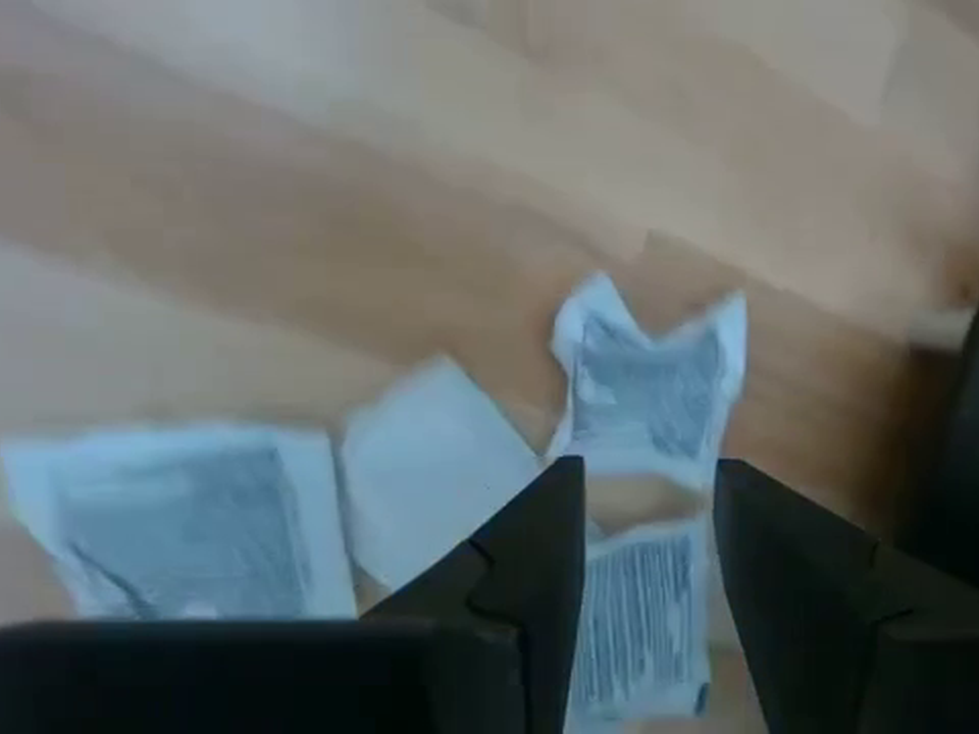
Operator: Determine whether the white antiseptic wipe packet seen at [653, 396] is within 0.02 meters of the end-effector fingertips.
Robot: nope
